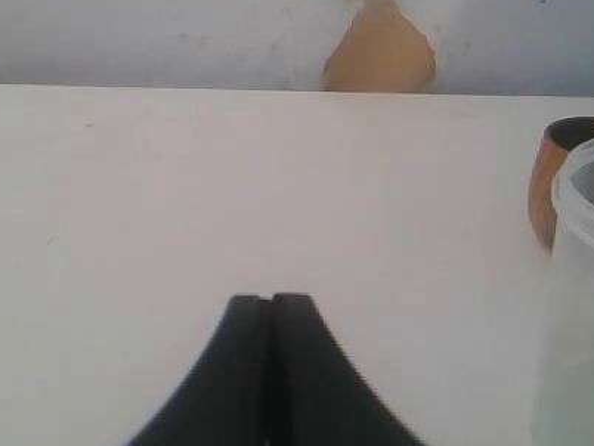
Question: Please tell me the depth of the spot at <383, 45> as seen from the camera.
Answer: 73.5 cm from the camera.

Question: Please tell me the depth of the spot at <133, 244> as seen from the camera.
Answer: 48.6 cm from the camera.

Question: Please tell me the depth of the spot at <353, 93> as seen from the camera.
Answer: 72.8 cm from the camera.

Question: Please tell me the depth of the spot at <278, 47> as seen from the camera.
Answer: 74.1 cm from the camera.

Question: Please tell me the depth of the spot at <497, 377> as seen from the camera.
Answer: 38.7 cm from the camera.

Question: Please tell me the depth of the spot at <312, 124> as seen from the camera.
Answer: 66.2 cm from the camera.

